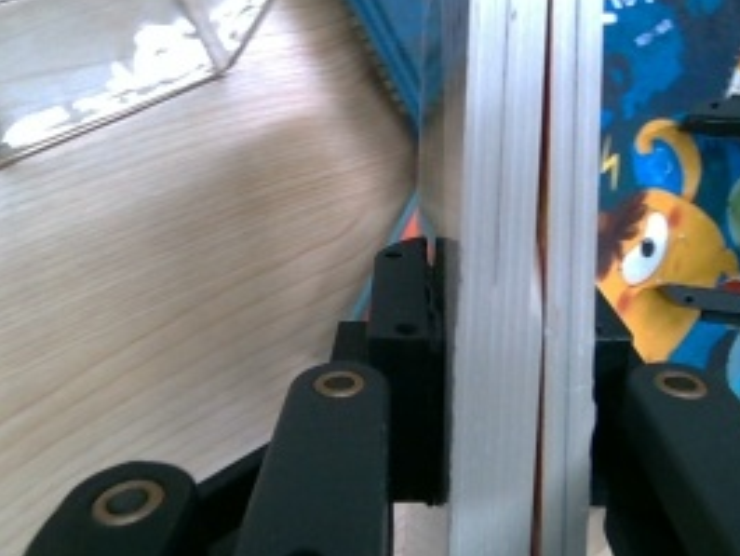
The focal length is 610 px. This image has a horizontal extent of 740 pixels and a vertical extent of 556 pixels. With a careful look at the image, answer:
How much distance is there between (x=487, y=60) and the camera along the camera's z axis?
6.9 centimetres

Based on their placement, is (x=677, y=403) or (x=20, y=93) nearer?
(x=677, y=403)

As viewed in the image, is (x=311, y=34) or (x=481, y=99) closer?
(x=481, y=99)

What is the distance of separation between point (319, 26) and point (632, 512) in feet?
0.689

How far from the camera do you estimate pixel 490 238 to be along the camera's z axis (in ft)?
0.231

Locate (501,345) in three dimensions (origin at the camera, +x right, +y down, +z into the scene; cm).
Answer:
(1.6, 0.8, 7.1)

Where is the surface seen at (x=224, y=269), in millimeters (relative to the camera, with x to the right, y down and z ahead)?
(-53, -3, 226)

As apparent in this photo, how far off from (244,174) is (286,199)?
18 mm

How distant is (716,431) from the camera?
0.210ft

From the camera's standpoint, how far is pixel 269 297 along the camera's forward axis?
232 millimetres

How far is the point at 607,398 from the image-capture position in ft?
0.271

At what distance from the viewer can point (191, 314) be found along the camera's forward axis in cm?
22.2

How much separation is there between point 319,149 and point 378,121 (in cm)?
2.7

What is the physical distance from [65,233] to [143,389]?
0.194 feet

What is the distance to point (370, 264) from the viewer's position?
0.806 feet

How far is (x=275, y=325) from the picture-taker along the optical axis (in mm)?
233

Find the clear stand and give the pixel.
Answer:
(29, 74)
